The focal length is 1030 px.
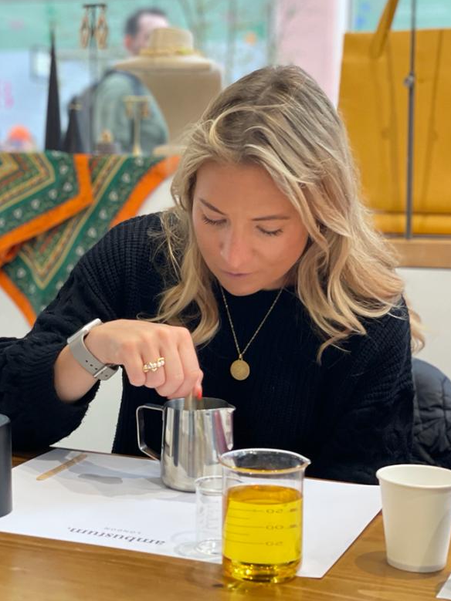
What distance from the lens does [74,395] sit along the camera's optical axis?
1406 mm

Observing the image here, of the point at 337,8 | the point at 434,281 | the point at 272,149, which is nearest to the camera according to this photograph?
the point at 272,149

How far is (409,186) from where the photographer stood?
244cm

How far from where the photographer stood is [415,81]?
7.91 ft

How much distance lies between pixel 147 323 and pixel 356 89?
54.6 inches

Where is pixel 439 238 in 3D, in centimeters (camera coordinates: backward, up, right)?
(-245, 15, 51)

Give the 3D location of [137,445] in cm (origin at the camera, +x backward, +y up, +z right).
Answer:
(-157, -22, -14)

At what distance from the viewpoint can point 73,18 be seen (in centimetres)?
362

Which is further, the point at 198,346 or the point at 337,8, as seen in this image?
the point at 337,8

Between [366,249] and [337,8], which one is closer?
[366,249]

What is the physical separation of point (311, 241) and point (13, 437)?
0.52m

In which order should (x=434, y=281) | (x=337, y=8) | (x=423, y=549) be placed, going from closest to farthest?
(x=423, y=549), (x=434, y=281), (x=337, y=8)

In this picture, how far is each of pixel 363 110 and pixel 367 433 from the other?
123 cm

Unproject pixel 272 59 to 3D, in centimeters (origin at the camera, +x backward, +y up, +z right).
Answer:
(-337, 79, 15)

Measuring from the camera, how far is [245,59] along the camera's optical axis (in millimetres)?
3406

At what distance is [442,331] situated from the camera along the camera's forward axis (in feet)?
7.66

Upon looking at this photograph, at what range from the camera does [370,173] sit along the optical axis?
8.23ft

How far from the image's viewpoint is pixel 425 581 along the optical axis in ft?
3.16

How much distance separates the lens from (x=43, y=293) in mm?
2986

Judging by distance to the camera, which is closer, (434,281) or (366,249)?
(366,249)

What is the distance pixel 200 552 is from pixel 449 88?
1.66 meters

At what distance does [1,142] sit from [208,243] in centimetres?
260

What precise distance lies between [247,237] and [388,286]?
0.96 ft
